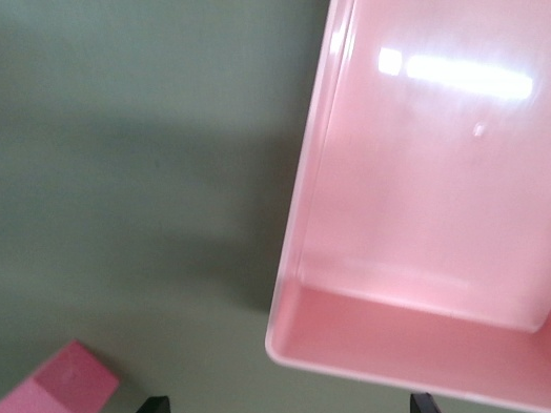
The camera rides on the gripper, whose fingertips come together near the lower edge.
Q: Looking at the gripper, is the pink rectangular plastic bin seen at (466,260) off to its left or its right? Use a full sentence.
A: For alignment with the pink rectangular plastic bin seen at (466,260), the direction of travel is right.
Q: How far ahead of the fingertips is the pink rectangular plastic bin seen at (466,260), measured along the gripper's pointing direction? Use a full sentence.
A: The axial distance from the jaws to the pink rectangular plastic bin seen at (466,260) is 17 cm.
